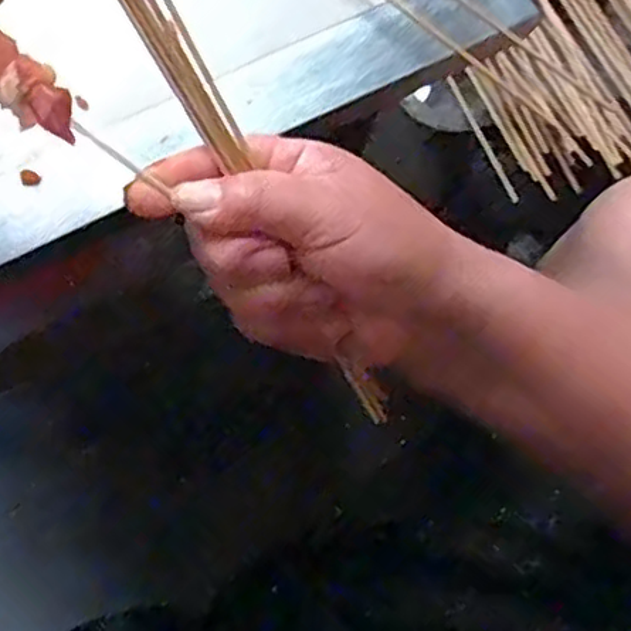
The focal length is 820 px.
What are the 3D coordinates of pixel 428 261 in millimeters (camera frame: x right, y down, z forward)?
(42, -21, 316)

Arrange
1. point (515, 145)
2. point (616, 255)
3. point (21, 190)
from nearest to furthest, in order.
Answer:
point (21, 190) → point (616, 255) → point (515, 145)

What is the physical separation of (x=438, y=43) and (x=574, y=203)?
0.688ft

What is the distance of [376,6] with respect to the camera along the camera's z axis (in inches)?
14.90

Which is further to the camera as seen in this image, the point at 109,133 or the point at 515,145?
the point at 515,145

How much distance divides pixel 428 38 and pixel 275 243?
0.142 m

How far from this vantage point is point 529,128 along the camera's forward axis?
1.778 feet

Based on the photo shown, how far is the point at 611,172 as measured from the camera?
1.783 ft

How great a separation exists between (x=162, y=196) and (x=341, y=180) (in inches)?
2.65

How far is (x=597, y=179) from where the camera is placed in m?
0.542

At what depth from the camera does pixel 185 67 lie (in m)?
0.297

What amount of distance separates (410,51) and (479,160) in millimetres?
189

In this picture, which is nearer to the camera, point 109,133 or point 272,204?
point 272,204

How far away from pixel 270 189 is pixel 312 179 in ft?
0.060

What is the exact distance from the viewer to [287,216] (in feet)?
0.976

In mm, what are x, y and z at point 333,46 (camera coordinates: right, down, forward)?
(9, -126, 376)

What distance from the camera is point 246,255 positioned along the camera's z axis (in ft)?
0.994

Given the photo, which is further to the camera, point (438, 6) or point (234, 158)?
point (438, 6)

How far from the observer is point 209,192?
29.9 centimetres

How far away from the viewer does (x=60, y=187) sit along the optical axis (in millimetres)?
340

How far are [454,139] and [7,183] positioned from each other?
0.317 meters

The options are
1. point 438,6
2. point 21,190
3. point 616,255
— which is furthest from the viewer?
point 616,255

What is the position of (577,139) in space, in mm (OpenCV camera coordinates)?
(166, -114, 541)
